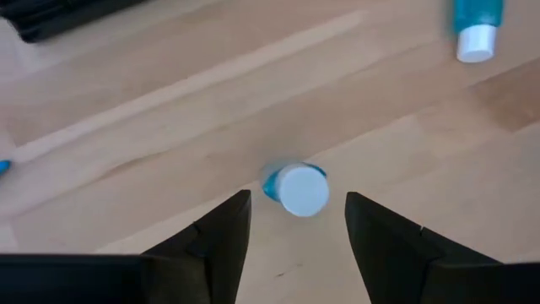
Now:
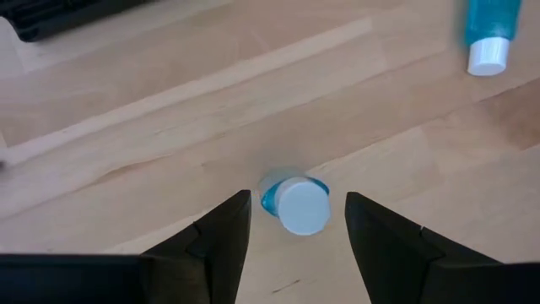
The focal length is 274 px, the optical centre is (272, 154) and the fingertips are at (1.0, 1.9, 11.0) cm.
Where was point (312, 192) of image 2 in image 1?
[310, 176]
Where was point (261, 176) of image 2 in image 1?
[264, 164]
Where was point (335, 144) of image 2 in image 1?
[333, 132]
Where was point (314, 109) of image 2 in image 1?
[312, 99]
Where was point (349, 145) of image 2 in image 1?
[347, 133]
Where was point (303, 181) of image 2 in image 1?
[301, 166]
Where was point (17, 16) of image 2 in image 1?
[19, 17]
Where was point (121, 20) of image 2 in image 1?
[118, 19]
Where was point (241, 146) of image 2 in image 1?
[244, 137]
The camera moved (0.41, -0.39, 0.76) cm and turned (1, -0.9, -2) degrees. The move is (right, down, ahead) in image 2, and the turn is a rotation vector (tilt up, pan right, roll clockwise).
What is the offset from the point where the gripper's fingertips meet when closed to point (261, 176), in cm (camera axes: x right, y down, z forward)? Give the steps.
Same point in image 1: (264, 164)
Lens distortion: small
With the camera's turn undone = (264, 164) rotated by (-1, 0.9, 2) degrees = (268, 169)
Parallax in x = 268 - 261 = 7 px, too small to triangulate
Depth by eye ≈ 20.2 cm
Right of the camera = (x - centre x) × depth / focal length = (261 - 272) × 20.2 / 274 = -0.8 cm
Down from the camera = (y - centre y) × depth / focal length = (176 - 154) × 20.2 / 274 = 1.6 cm
Offset = (right, down, depth) - fingertips = (-0.8, 1.6, 20.2) - (1.0, 1.9, 11.0) = (-1.8, -0.3, 9.2) cm
Between the fingers? no
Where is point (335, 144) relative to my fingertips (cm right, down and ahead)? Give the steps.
Same point in image 1: (333, 132)
Lens distortion: small
With the camera's turn undone = (333, 132) rotated by (-1, 0.9, 2) degrees = (338, 139)
Parallax in y = 139 - 144 = -5 px, too small to triangulate
Depth by eye ≈ 20.6 cm
Right of the camera = (x - centre x) × depth / focal length = (335 - 272) × 20.6 / 274 = 4.7 cm
Down from the camera = (y - centre y) × depth / focal length = (144 - 154) × 20.6 / 274 = -0.8 cm
Offset = (right, down, depth) - fingertips = (4.7, -0.8, 20.6) - (1.0, 1.9, 11.0) = (3.7, -2.7, 9.6) cm
Between the fingers? no
